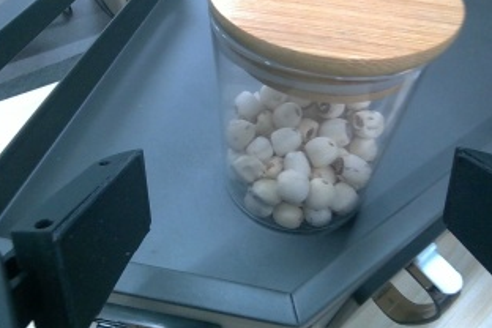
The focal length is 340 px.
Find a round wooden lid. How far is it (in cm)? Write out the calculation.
Position in the image: (352, 14)
Edges: (213, 14), (462, 14)
Size in the image = 462 − 213 = 249 px
True size ≈ 6.5 cm
Depth = focal length × true size ÷ size in the image = 340 × 6.5 ÷ 249 = 8.9 cm
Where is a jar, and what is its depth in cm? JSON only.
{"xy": [333, 22], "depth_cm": 8.4}
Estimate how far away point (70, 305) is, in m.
0.06
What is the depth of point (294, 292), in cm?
10.7
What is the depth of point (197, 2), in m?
0.27
